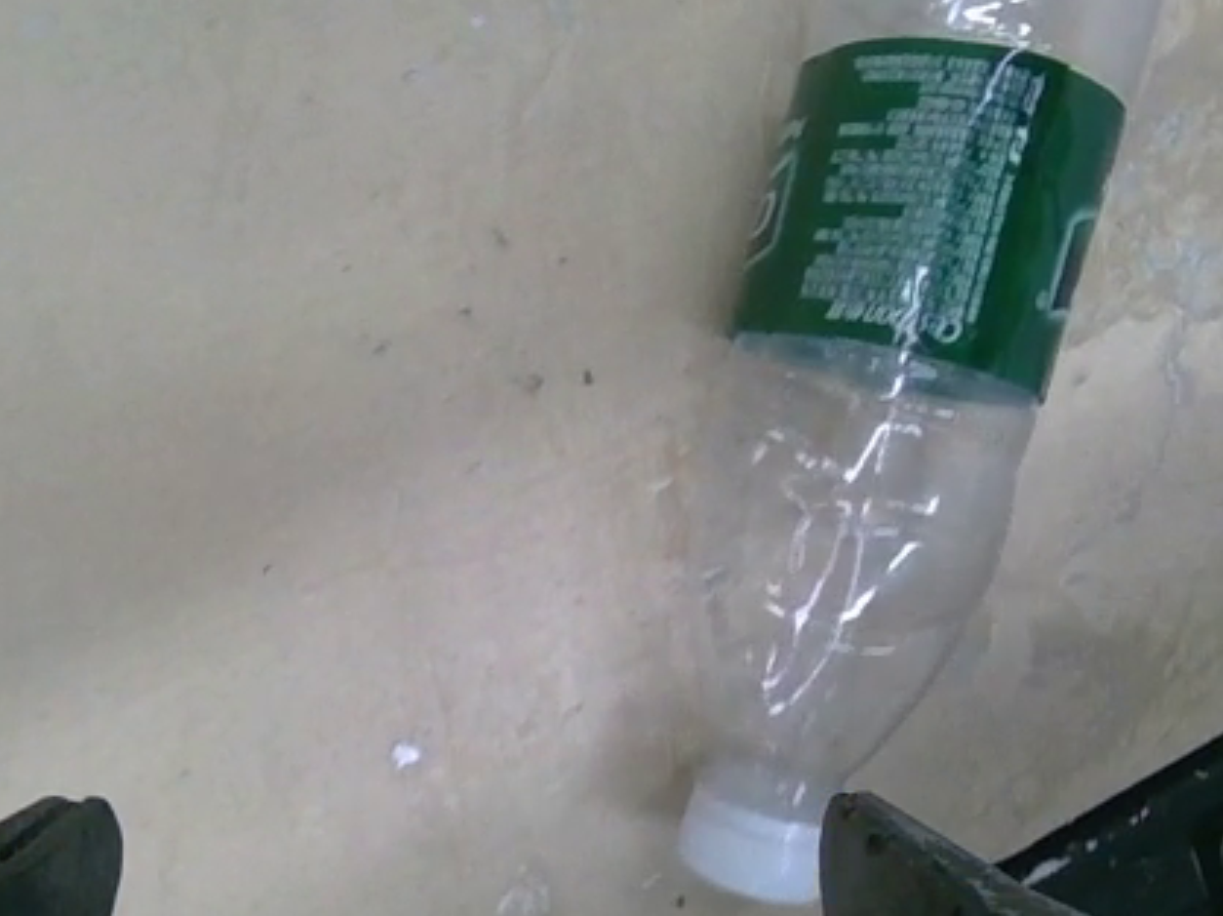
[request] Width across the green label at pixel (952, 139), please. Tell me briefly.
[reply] Just about 60 mm.
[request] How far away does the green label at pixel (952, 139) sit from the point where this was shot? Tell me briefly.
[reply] Looks like 219 mm.
